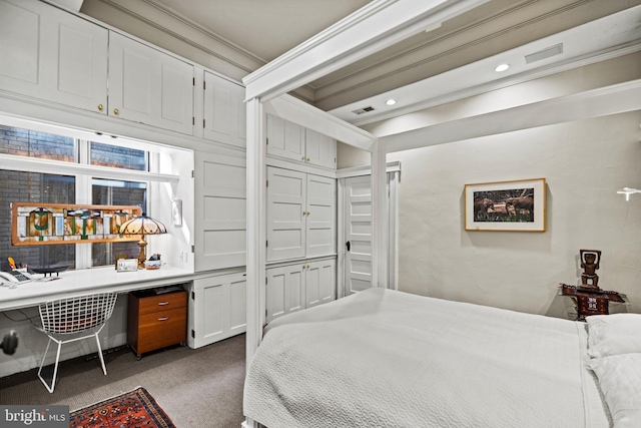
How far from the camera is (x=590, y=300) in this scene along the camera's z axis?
2350mm

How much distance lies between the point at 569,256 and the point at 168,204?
12.9 ft

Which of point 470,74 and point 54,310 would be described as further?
point 470,74

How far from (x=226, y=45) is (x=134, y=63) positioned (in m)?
1.11

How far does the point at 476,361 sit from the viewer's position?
1397mm

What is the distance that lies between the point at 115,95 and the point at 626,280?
4361mm

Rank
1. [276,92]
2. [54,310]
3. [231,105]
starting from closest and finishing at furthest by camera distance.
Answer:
[276,92]
[54,310]
[231,105]

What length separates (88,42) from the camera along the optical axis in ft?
7.66

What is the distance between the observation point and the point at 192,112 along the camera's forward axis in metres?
2.98

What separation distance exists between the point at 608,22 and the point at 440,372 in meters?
2.69

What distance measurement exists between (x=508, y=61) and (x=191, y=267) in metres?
3.46

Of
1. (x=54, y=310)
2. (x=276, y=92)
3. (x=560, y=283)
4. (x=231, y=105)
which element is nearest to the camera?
(x=276, y=92)

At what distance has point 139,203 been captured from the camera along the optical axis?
3346 mm

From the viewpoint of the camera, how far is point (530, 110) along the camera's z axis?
7.18ft

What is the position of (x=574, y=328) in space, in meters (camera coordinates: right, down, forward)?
(1.56, 0.70, 1.88)

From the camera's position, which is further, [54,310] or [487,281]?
[487,281]

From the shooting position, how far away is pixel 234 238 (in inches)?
131

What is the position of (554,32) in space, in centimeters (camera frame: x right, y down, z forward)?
(182, -141, 238)

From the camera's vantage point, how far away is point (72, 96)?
227cm

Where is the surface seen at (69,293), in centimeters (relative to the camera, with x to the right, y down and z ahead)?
(-187, 59, 228)

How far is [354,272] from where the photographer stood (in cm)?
433

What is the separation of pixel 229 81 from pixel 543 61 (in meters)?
2.97
